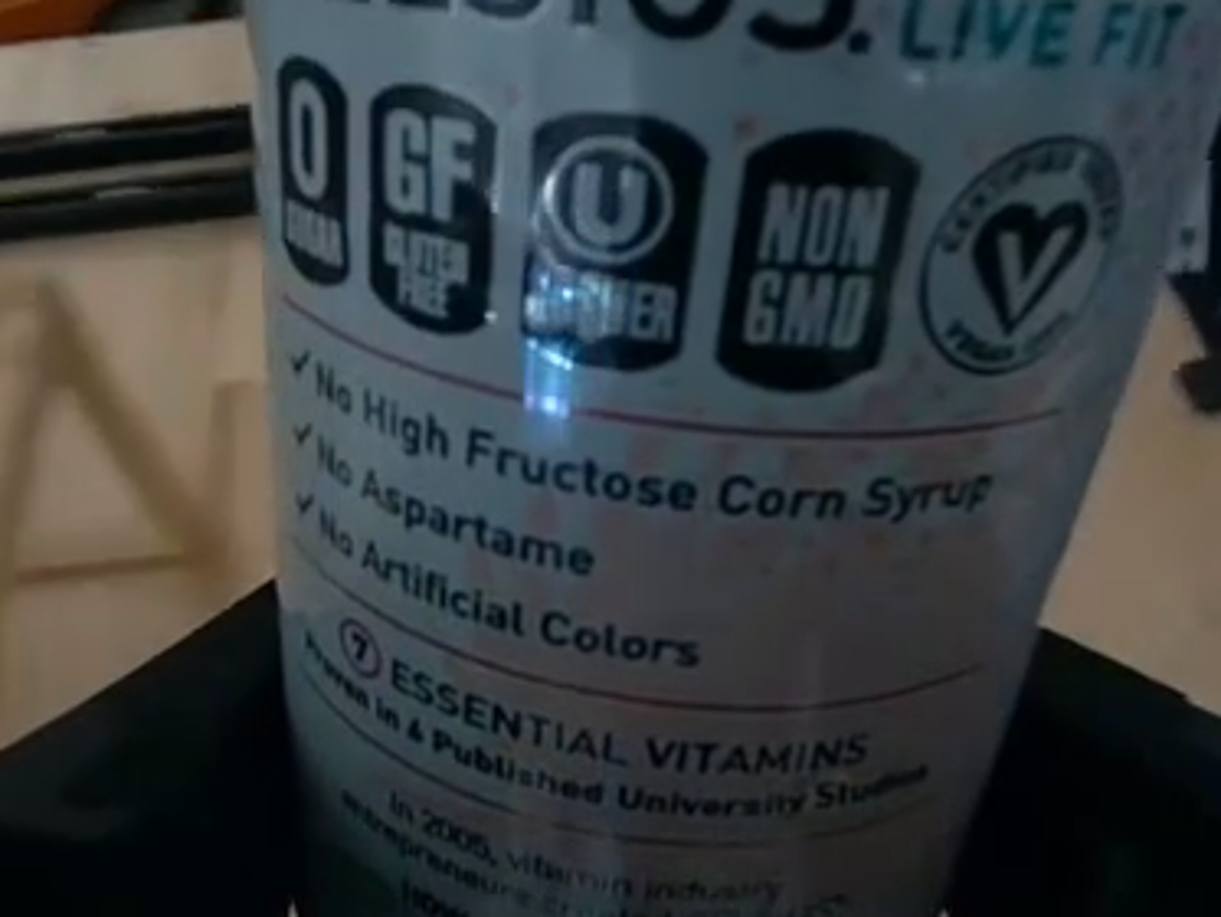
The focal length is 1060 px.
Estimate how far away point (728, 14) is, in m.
0.048
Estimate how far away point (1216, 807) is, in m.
0.062
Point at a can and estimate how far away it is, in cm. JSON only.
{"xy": [738, 119], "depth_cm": 5.0}
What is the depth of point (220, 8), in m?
2.179
